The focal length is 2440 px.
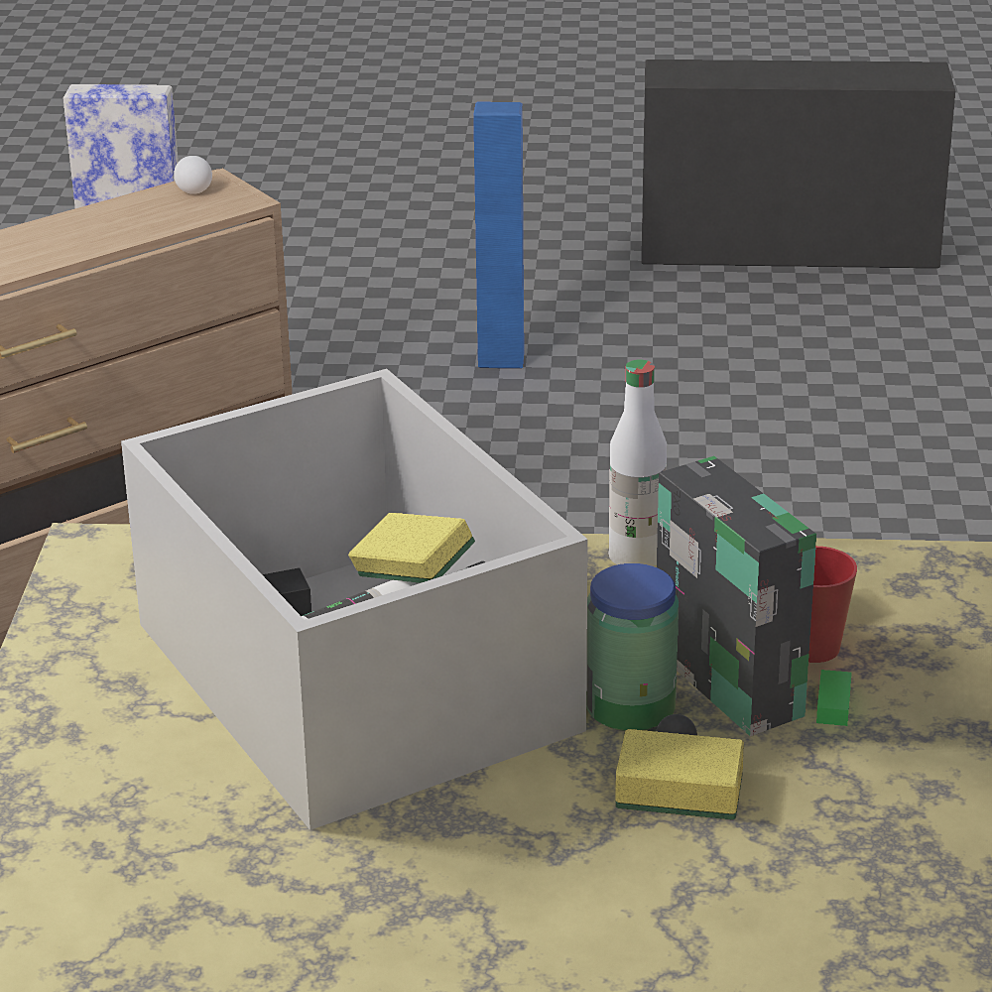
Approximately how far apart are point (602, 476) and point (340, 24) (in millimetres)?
2485

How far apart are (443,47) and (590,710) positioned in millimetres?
4190

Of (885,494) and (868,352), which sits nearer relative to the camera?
(885,494)

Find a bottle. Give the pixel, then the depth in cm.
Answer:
(636, 471), 257.6 cm

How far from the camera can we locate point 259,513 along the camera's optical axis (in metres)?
2.553

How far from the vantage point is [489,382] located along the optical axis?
474.4 centimetres

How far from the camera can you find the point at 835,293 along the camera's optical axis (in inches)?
199.42

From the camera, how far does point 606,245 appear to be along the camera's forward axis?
17.325 feet

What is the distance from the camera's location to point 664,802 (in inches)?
89.15

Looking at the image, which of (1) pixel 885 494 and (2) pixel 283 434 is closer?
(2) pixel 283 434

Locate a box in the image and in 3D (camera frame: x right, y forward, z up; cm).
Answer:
[738, 592], at (23.0, 231.9, -9.2)

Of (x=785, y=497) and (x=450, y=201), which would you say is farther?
(x=450, y=201)

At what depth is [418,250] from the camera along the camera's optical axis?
207.51 inches

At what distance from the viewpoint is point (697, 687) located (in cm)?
244.0

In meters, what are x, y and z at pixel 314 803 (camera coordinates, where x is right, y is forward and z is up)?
(-0.166, 2.245, -0.282)

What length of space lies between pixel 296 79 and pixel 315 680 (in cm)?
417.1

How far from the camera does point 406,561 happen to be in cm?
232.0

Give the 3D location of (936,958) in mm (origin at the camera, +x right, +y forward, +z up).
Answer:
(378, 2095, -397)

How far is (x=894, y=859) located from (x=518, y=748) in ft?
1.232
